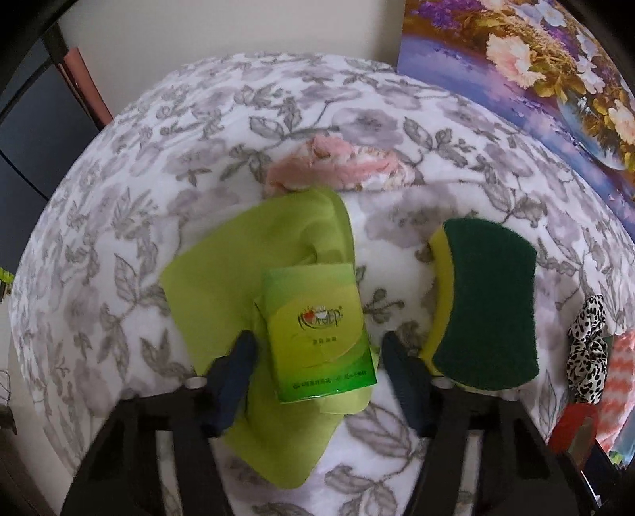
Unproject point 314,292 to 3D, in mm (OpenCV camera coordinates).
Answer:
(-1, 9, 114)

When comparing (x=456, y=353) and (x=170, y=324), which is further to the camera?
(x=170, y=324)

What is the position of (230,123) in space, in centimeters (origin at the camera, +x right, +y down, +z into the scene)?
(-9.2, -16.0, 21.4)

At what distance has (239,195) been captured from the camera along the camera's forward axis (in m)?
0.171

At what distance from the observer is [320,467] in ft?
0.348

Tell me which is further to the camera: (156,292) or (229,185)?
(229,185)

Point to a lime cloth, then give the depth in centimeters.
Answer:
(238, 270), 14.1 centimeters

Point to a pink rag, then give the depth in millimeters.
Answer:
(337, 167), 121 millimeters

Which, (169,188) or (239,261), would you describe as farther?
(169,188)

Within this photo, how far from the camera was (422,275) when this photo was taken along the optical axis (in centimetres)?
14.3

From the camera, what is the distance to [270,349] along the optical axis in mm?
104

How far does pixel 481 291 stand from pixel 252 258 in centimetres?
13.2

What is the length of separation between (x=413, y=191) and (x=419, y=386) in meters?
0.127

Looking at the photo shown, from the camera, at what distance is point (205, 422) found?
61 mm

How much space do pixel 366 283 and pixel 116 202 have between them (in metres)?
0.265

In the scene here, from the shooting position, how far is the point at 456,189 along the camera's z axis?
0.503ft

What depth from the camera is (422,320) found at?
0.133 m

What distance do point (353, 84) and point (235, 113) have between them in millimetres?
145

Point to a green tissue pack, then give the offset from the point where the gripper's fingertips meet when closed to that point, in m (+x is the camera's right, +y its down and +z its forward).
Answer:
(318, 330), offset (0.001, -0.009, -0.023)

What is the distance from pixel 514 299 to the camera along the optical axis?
0.337 feet
